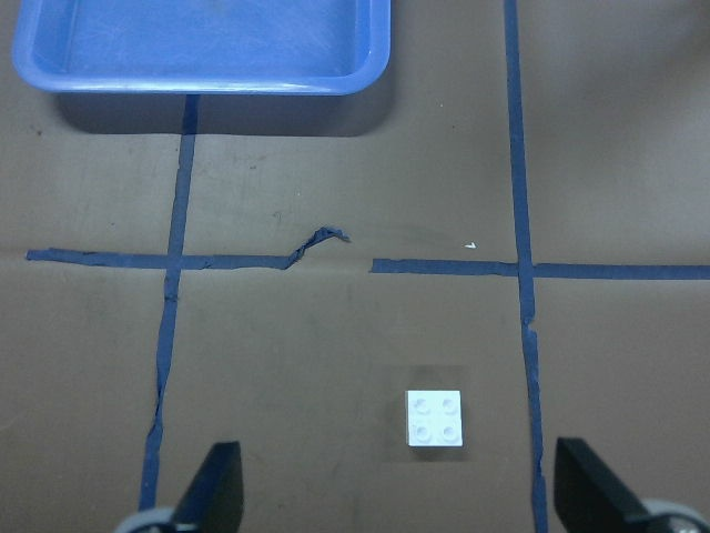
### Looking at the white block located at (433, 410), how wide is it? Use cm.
3.2

